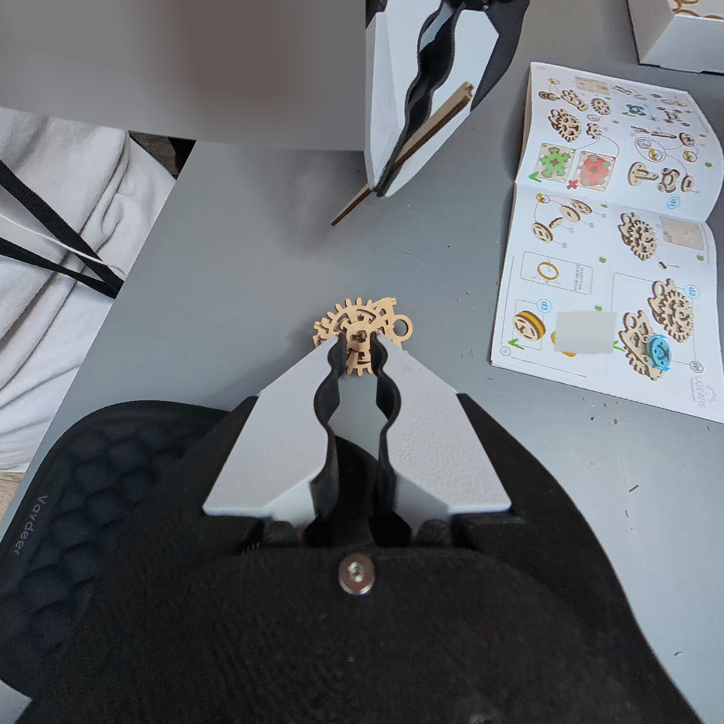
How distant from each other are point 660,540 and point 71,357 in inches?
15.60

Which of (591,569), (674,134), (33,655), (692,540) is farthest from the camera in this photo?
(674,134)

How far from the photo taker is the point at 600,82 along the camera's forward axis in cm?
27.0

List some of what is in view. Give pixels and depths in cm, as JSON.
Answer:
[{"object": "flat grey worktop", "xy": [243, 243], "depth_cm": 21.2}]

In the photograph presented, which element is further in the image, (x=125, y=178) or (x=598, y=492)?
(x=125, y=178)

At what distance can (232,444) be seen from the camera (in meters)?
0.078

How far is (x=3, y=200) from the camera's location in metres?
0.182

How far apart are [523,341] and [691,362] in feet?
0.343

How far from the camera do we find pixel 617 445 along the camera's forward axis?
17.5 centimetres

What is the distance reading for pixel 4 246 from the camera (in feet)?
0.583

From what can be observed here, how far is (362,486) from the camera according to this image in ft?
0.523

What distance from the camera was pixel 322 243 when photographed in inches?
8.43

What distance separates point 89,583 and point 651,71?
1.816 ft

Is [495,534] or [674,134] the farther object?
[674,134]

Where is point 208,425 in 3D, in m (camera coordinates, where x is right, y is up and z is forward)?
(-0.078, -0.032, 0.154)

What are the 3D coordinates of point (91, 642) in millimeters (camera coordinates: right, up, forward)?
(-41, -42, 46)

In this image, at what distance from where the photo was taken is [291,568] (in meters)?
0.051
